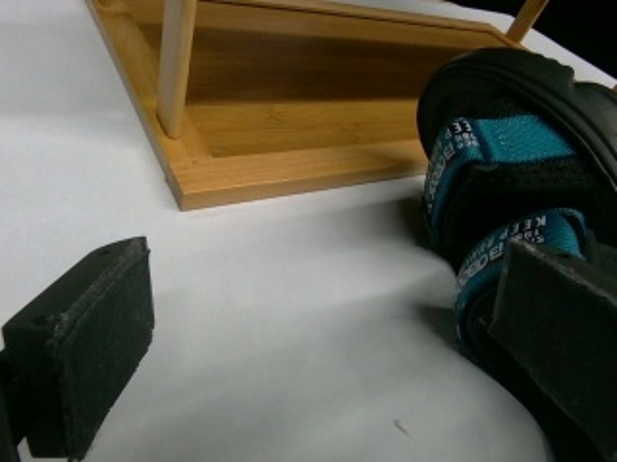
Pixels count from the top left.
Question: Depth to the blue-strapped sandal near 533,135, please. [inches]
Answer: 6.1 in

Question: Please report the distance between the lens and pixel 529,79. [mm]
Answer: 158 mm

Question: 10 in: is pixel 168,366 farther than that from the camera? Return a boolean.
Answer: false

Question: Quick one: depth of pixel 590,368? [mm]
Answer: 73 mm

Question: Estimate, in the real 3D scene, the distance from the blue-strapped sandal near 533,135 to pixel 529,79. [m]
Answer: 0.022 m

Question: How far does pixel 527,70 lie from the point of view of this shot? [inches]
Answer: 6.3 in

